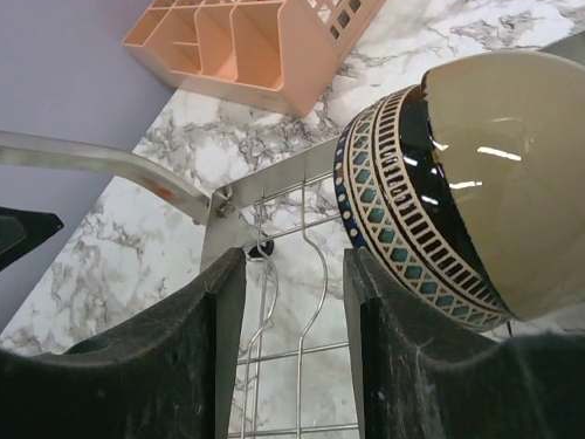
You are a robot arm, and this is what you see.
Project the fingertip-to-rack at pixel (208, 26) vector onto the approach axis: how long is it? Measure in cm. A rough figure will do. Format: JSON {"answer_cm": 40}
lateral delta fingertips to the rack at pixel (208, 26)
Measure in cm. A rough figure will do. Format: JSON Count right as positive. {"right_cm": -11}
